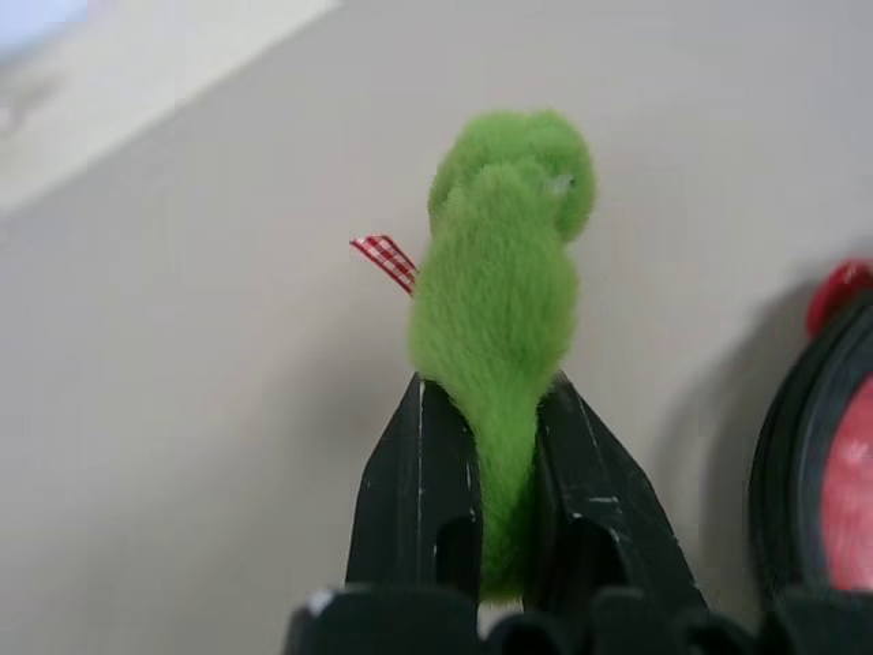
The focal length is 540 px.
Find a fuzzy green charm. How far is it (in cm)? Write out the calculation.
Position in the image: (493, 324)
Opposite edges: (409, 339), (558, 362)
Size in pixels = √((558 - 409)² + (362 - 339)²) = 151 px
True size ≈ 2.1 cm
Distance from the camera = focal length · true size / size in pixels = 540 · 2.1 / 151 = 7.5 cm
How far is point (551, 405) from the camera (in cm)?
7.5
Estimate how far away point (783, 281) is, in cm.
15.3
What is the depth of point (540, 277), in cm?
7.2
